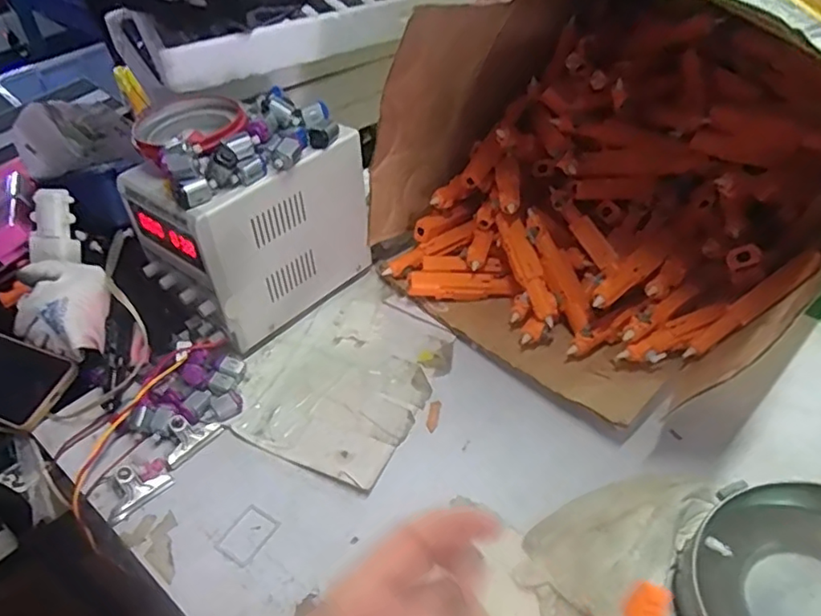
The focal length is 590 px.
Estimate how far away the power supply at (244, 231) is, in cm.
57.4
